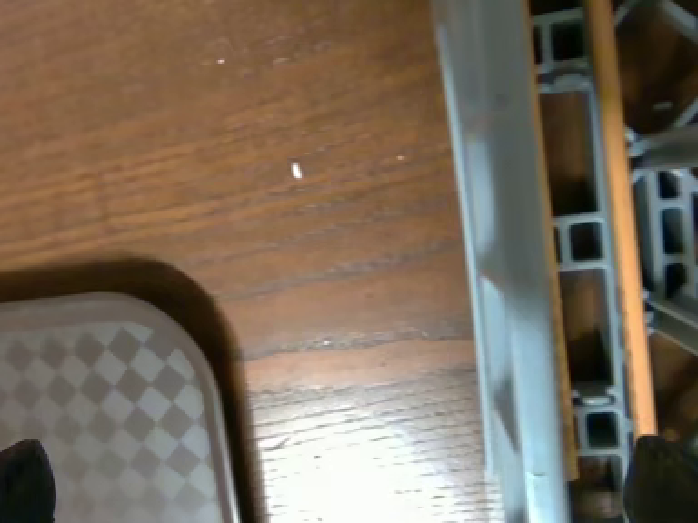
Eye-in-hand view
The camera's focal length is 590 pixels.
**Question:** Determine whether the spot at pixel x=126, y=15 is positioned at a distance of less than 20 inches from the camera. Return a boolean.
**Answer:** True

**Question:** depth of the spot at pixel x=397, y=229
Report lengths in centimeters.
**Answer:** ~22.9 centimeters.

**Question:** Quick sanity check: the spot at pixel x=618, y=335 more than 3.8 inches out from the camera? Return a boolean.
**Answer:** True

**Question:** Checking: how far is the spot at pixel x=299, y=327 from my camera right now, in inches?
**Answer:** ~9.4 inches.

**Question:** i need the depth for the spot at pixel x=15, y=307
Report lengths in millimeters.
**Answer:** ~253 millimeters.

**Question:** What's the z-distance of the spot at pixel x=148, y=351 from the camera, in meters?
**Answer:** ~0.247 meters.

